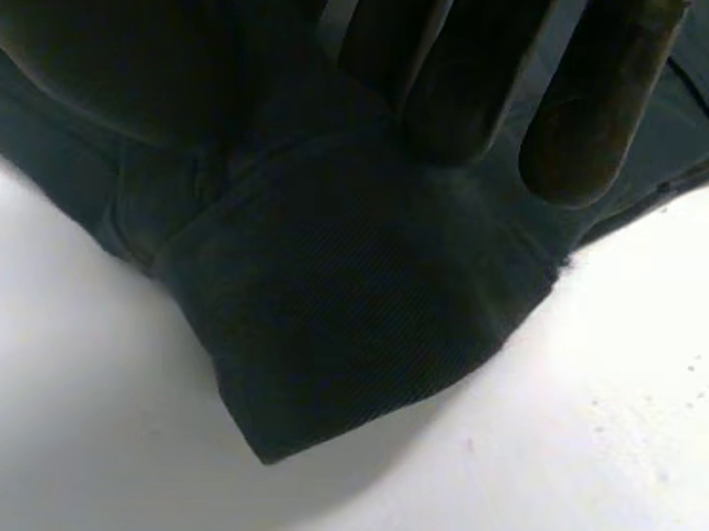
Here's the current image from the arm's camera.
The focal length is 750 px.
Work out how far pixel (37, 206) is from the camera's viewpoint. 14.4 centimetres
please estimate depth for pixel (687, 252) 23.4 centimetres
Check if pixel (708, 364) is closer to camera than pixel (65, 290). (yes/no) no
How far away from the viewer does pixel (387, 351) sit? 12.9 centimetres
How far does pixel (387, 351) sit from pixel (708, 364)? 12.0 centimetres
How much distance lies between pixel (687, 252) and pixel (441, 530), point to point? 13.5 centimetres
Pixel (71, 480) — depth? 12.3 centimetres
